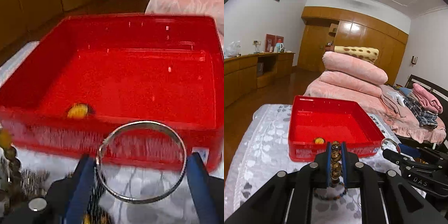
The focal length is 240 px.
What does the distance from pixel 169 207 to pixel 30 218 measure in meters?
0.158

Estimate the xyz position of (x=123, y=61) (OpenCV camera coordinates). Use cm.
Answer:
(1.8, -8.1, 38.2)

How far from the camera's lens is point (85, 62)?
0.402m

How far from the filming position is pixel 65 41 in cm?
39.5

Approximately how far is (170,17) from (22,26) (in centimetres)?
154.1

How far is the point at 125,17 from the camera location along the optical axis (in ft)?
1.191

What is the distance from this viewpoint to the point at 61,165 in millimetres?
257

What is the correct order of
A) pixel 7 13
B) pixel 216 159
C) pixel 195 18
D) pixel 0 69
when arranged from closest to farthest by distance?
pixel 216 159
pixel 195 18
pixel 0 69
pixel 7 13

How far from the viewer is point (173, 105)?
296 millimetres

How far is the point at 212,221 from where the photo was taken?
0.242 ft

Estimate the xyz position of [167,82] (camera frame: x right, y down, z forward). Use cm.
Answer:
(7.7, -4.2, 32.9)

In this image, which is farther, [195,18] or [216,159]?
[195,18]

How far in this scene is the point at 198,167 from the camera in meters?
0.102

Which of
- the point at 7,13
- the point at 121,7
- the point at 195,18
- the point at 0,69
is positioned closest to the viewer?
the point at 195,18

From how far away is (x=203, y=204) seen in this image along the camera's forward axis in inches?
3.48

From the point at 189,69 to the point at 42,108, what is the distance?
0.725ft

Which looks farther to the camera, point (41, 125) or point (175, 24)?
point (175, 24)

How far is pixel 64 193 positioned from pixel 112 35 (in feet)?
1.119

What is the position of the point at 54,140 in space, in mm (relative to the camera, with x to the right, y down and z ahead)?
(-59, 29, 242)

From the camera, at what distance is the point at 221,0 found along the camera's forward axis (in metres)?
0.670

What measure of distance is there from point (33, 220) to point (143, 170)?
0.174 m

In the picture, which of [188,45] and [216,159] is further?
[188,45]

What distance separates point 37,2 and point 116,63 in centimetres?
154.4
